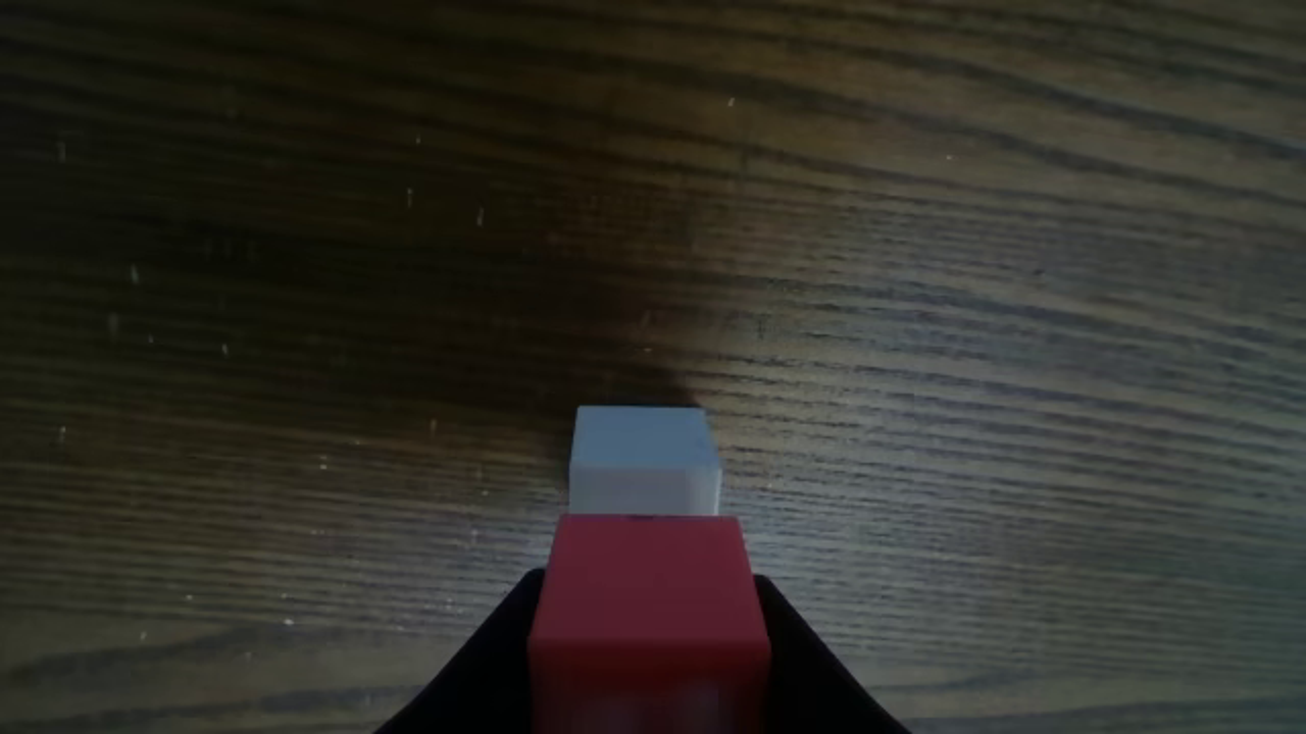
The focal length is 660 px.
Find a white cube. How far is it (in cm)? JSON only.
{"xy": [645, 465], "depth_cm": 10.4}
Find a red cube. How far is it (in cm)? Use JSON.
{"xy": [649, 645], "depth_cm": 7.1}
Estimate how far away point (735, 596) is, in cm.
7.9
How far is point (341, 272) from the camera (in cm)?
12.5
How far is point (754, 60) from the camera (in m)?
0.116
